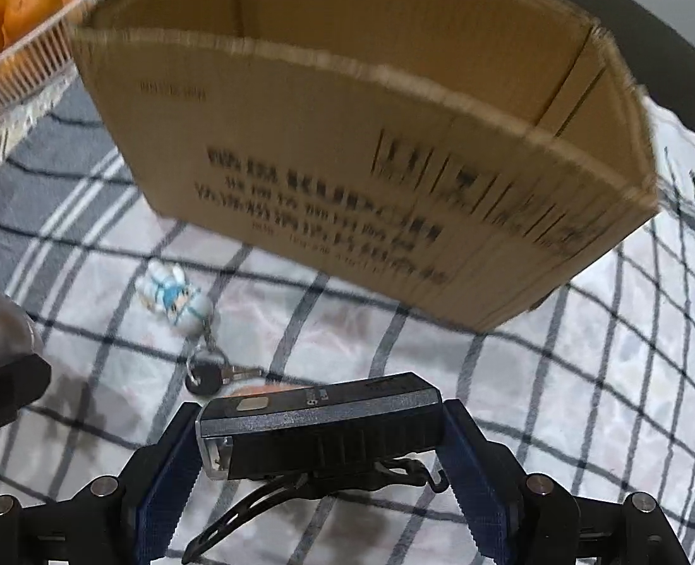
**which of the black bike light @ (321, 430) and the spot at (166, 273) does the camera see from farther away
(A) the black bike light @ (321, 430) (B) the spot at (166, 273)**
(B) the spot at (166, 273)

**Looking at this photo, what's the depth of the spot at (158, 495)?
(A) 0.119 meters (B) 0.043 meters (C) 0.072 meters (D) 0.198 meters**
(C) 0.072 meters

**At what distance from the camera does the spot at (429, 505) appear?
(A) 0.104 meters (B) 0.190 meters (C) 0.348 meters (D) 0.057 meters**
(B) 0.190 meters

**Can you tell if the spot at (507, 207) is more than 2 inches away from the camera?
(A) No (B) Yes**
(B) Yes

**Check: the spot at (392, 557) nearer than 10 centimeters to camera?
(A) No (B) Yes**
(A) No

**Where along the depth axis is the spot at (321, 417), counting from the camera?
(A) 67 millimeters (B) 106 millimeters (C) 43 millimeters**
(B) 106 millimeters

